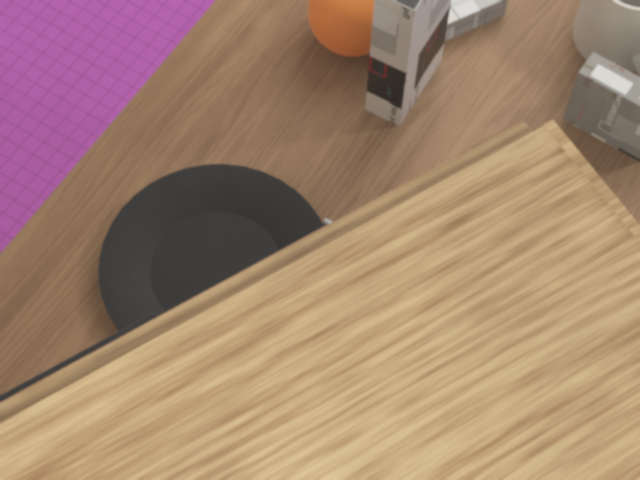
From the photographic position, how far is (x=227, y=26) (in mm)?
1239

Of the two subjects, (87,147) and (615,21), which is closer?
(615,21)

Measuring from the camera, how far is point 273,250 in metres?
1.127

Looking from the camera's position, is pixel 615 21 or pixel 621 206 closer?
pixel 621 206

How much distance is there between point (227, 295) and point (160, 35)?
150.3 cm

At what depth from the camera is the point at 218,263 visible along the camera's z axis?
1.120 meters

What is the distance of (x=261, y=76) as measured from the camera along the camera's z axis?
3.983ft

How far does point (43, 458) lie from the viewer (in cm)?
53.9

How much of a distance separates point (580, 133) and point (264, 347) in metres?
0.695

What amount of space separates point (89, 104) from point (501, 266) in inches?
57.80

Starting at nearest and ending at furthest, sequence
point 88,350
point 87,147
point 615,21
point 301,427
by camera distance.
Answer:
point 301,427 < point 88,350 < point 615,21 < point 87,147

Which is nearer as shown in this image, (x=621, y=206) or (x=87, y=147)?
(x=621, y=206)

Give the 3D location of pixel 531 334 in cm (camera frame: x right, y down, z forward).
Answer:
(9.2, 4.1, 56.9)

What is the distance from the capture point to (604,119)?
116.0 centimetres

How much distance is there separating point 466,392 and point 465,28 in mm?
732

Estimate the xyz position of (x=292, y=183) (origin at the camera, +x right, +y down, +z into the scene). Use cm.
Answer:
(-2.4, -5.0, 116.2)

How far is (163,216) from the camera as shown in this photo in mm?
1135

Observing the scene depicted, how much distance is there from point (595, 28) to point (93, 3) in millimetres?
1075

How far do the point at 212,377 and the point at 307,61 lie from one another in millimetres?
704

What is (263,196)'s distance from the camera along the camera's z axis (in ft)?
3.749

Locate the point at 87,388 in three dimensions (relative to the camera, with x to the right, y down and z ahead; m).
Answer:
(-0.098, 0.063, 0.554)

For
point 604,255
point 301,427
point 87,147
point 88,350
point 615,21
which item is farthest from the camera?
point 87,147

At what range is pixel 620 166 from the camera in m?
1.176
